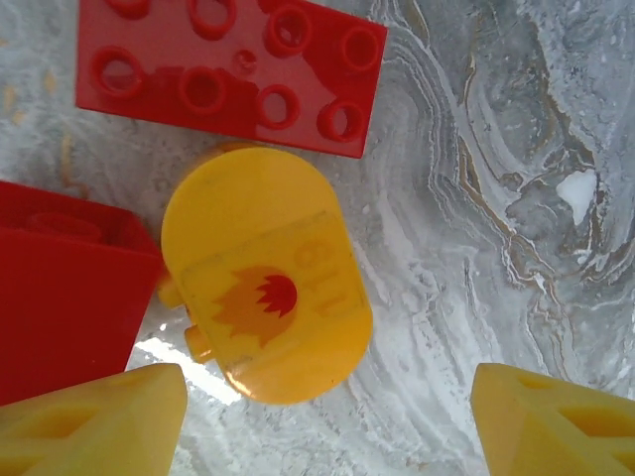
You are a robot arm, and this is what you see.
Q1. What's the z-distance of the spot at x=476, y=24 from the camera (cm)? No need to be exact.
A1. I'd estimate 12 centimetres.

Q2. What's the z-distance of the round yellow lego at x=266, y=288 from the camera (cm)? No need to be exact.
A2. I'd estimate 8 centimetres.

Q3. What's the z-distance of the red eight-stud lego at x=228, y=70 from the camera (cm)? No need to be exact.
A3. I'd estimate 8 centimetres.

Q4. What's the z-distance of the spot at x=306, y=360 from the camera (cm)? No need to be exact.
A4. I'd estimate 9 centimetres.

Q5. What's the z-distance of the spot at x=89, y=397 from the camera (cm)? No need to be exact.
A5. I'd estimate 7 centimetres.

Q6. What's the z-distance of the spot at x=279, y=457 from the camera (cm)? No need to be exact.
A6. I'd estimate 14 centimetres.

